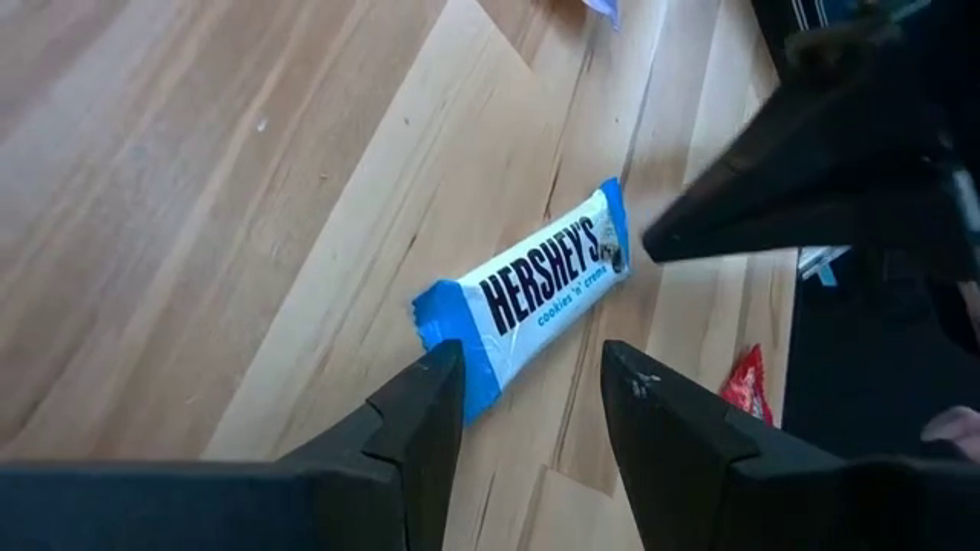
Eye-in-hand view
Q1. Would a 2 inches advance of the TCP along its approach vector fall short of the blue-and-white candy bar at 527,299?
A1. No.

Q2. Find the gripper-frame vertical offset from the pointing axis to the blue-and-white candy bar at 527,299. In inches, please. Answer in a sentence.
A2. In gripper coordinates, the vertical delta from the gripper's pointing axis to the blue-and-white candy bar at 527,299 is 0.2 inches up.

